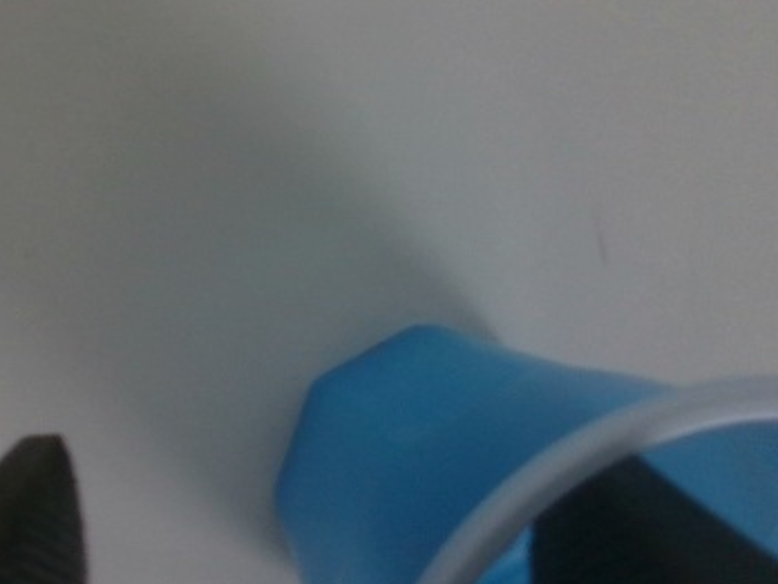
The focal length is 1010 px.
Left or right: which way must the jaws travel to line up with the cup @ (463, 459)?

Right

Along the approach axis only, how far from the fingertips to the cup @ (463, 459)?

Approximately 0.5in

